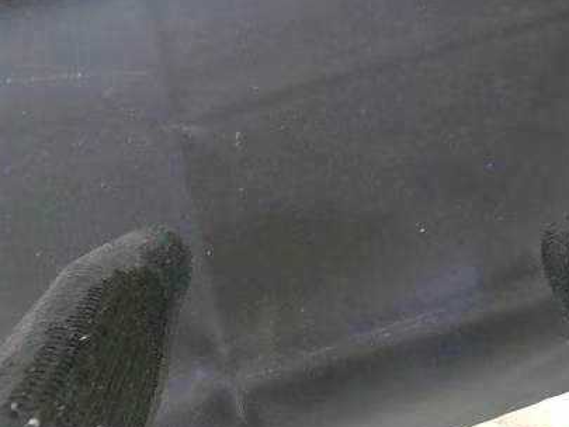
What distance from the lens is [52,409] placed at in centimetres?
6.5

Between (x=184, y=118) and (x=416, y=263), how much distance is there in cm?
10.2

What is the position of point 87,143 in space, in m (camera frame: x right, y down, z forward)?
(-0.072, -0.026, 0.216)

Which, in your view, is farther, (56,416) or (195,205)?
(195,205)

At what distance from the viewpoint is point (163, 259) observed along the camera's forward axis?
0.091 meters

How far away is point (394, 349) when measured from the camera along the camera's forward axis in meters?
0.205

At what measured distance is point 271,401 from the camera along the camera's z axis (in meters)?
0.205

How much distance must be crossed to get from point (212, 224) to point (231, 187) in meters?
0.015

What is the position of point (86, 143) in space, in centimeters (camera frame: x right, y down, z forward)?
(-7.3, -2.6, 21.6)

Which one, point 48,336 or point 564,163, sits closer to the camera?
point 48,336

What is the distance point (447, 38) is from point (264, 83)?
0.073 m

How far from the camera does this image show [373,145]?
0.212 meters

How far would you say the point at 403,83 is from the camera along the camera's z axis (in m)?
0.214

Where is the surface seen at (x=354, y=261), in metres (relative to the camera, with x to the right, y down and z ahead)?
(0.026, 0.017, 0.209)

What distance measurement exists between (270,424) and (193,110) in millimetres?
117

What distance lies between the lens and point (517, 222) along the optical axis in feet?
0.687

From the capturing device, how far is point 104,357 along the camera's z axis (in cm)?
7.2

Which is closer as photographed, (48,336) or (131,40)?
(48,336)

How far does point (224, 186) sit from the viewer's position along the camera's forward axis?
21.4 centimetres

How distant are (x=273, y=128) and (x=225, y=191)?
0.029 metres

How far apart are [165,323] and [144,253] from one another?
0.011m
